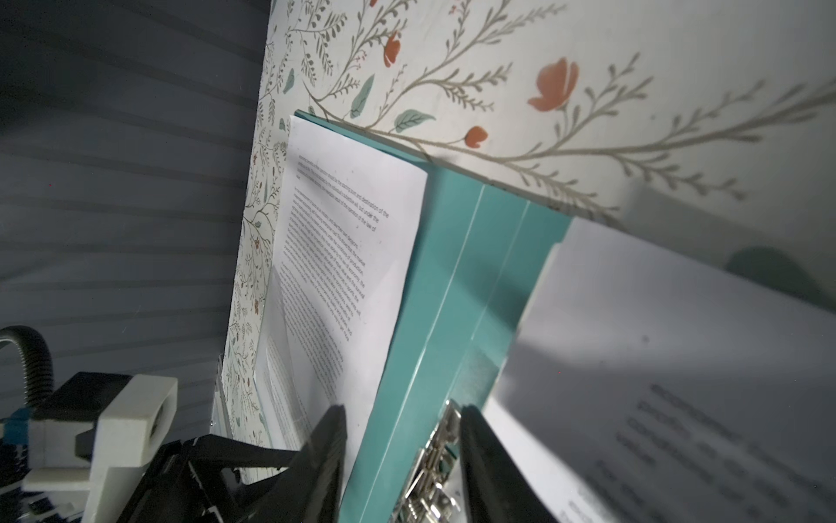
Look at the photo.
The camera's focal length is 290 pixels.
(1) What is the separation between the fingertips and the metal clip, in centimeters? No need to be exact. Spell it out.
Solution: six centimetres
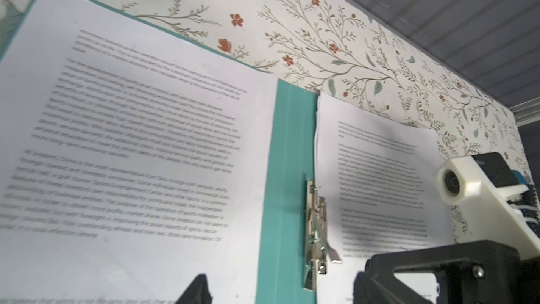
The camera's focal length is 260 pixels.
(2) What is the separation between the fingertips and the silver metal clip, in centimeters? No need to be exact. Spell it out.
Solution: seventeen centimetres
